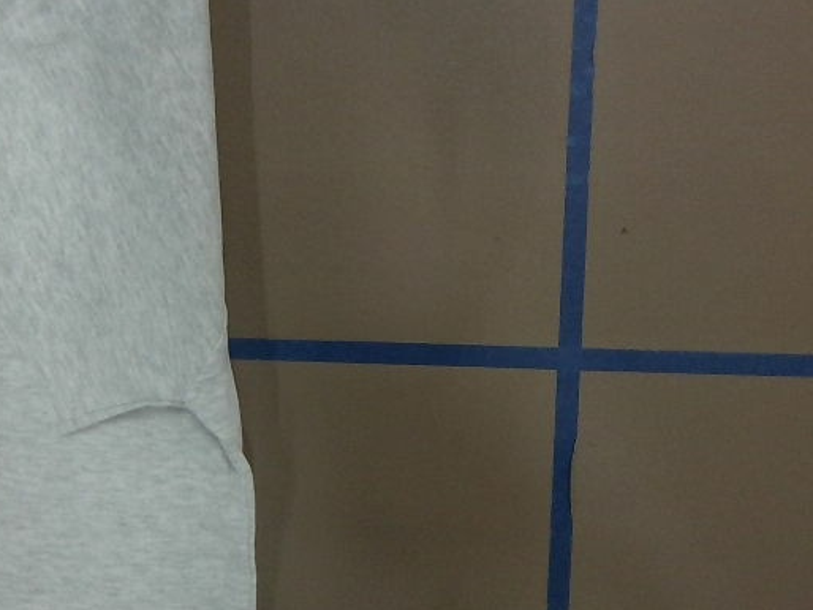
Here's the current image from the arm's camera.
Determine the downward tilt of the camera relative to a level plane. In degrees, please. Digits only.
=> 82
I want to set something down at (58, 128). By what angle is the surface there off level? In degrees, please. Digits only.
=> 8
